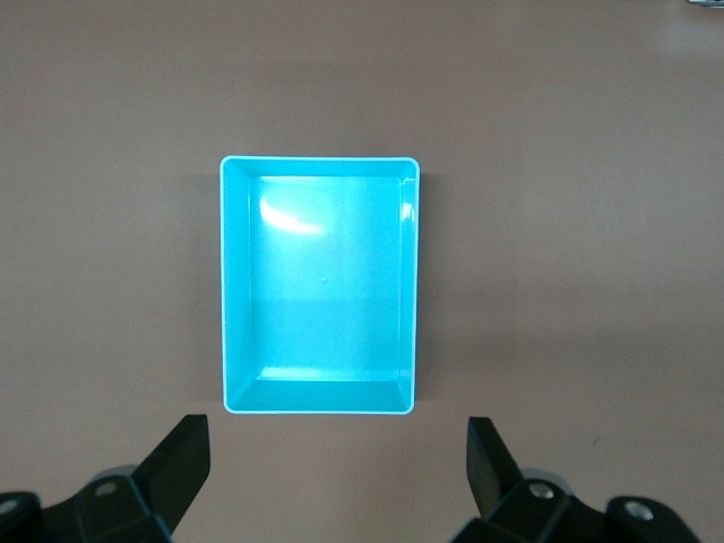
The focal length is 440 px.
In this picture, how far from the camera is point (x=215, y=72), in centimeters? Number only.
=> 61.4
In this picture, how far from the camera is point (x=540, y=364), in centimeters? Number only.
=> 66.0
In this picture, how far from the camera is point (x=232, y=377), in centimeters? Number only.
=> 57.2
In this picture, how far from the camera is point (x=493, y=415), in centimeters? Number only.
=> 66.5
In this picture, how far from the camera is point (x=413, y=156), in centimeters? Number only.
=> 62.9
In this picture, how far from the camera is point (x=380, y=466), in centimeters? Number only.
=> 66.8
i need the depth for point (x=346, y=318)
Answer in centimeters. Number only.
=> 64.8
What's the spatial distance between point (x=413, y=156) and point (x=215, y=72), in centimeters? Number only.
=> 30.3
